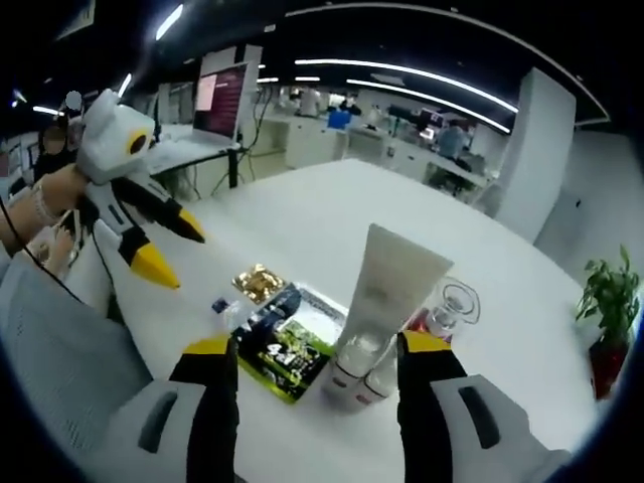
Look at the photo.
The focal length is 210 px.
How far is the white tube at (x=390, y=287) from me, looking through this camera, in meters? Digits only. -> 0.141
What's the straight distance from the surface at (x=308, y=109) over to the white tube at (x=390, y=287), in meters? Digits only. -> 4.654
Estimate the distance from the camera to the surface at (x=308, y=109). (in meters) Digits only. -> 3.835
At what distance from the camera does the surface at (x=173, y=170) appear, in meters? Digits only. -> 0.400
In this picture, how far from the camera is the surface at (x=349, y=116), in meters? Digits only. -> 2.452
